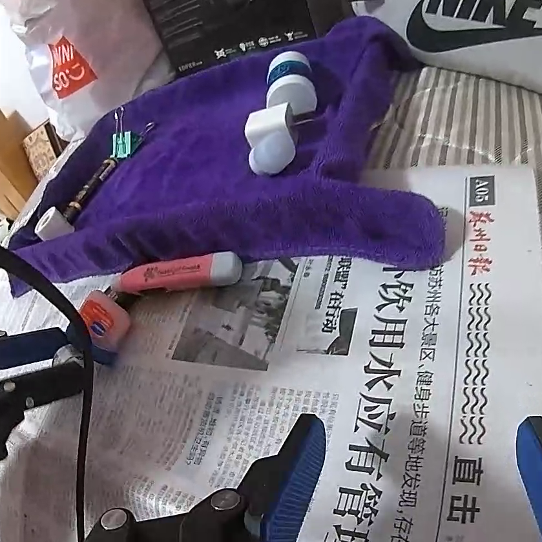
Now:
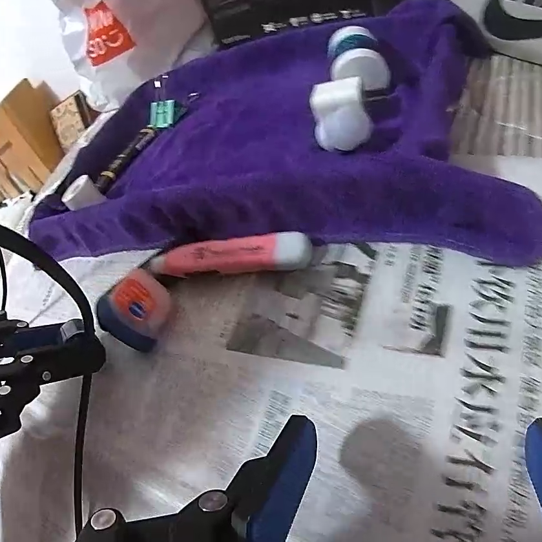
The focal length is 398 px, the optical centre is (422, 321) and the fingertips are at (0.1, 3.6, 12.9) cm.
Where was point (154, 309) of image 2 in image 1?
[113, 327]
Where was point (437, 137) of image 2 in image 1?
[342, 158]
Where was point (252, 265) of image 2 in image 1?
[192, 281]
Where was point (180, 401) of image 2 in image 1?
[136, 408]
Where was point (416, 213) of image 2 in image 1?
[329, 229]
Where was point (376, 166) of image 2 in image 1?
[293, 189]
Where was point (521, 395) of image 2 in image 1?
[417, 387]
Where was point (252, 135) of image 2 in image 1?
[200, 162]
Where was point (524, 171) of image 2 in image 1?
[433, 179]
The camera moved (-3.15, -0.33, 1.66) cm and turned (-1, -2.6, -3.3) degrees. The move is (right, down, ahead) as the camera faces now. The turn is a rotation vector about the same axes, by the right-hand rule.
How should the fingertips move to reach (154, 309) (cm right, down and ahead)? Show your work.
In image 1: (113, 327)
Lens distortion: too large to triangulate
Depth ≈ 15.7 cm
Right of the camera ≈ -12.6 cm
Down from the camera ≈ -0.6 cm
Offset = (right, down, depth) - fingertips = (-12.6, -0.6, 15.7) - (0.1, 3.6, 12.9) = (-12.7, -4.2, 2.8) cm
Would closing now pinch that exact spot? no
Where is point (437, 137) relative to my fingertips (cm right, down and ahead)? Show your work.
In image 1: (342, 158)
Lens distortion: too large to triangulate
Depth ≈ 15.3 cm
Right of the camera ≈ 0.6 cm
Down from the camera ≈ -7.7 cm
Offset = (right, down, depth) - fingertips = (0.6, -7.7, 15.3) - (0.1, 3.6, 12.9) = (0.5, -11.3, 2.4) cm
Would closing now pinch that exact spot? no
